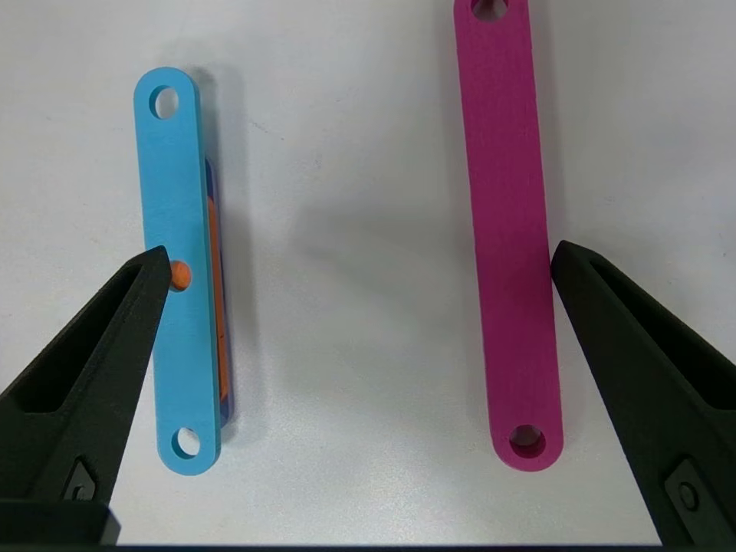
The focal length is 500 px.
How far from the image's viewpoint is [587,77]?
13.3 centimetres

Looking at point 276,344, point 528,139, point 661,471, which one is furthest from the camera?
point 276,344

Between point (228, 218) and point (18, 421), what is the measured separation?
0.295 ft

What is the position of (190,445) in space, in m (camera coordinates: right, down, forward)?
(-0.057, 0.054, 0.154)

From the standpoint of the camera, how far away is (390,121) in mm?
141

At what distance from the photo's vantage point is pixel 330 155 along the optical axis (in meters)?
0.144

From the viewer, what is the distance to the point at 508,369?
134 millimetres

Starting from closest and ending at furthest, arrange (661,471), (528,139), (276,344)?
(661,471) < (528,139) < (276,344)

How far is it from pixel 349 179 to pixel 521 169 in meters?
0.046

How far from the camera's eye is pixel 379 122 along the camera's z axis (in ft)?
0.465

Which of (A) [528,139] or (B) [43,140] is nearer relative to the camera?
(A) [528,139]

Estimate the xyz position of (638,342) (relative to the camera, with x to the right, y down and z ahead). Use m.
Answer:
(0.048, 0.012, 0.094)

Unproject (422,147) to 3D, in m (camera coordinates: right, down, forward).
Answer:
(0.015, -0.035, 0.140)

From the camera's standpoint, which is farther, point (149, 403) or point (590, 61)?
point (149, 403)

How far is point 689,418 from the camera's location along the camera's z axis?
0.081 meters

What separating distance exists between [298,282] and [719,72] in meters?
0.118

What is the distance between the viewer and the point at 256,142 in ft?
0.484

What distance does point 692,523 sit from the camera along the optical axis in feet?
0.268

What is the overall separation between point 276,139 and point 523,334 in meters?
0.088

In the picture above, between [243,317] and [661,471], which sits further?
[243,317]

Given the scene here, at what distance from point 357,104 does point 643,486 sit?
0.369 feet

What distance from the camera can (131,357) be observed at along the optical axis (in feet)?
0.324

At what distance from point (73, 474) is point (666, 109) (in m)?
0.151
